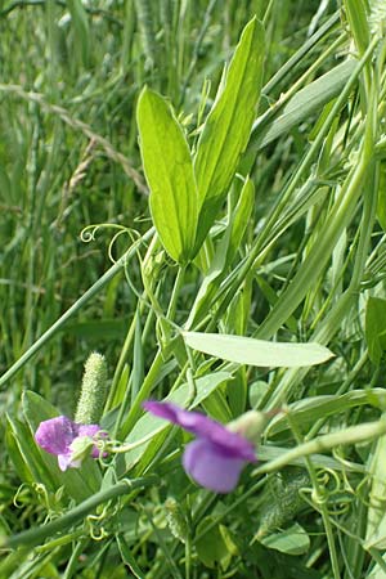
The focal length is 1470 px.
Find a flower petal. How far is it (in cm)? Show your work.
Position in the image: (205, 429)
Edge pixels: (146, 402), (255, 454)
Apparent size = √((255 - 146)² + (454 - 402)²) = 121 px
Actual size ≈ 2.5 cm
Distance from the camera = focal length · actual size / apparent size = 1470 · 2.5 / 121 = 30.4 cm
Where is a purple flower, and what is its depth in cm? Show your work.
Position in the image: (209, 448)
Edge pixels: (148, 400), (238, 476)
Apparent size = √((238 - 148)² + (476 - 400)²) = 118 px
Actual size ≈ 2.4 cm
Distance from the camera = focal length · actual size / apparent size = 1470 · 2.4 / 118 = 29.9 cm
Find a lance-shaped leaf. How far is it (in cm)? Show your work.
Position in the image: (228, 126)
Edge pixels: (197, 250), (256, 21)
Apparent size = √((256 - 197)² + (250 - 21)²) = 236 px
Actual size ≈ 6.9 cm
Distance from the camera = focal length · actual size / apparent size = 1470 · 6.9 / 236 = 43.0 cm
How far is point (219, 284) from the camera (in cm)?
43.9
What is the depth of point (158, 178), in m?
0.414
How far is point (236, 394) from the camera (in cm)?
47.3
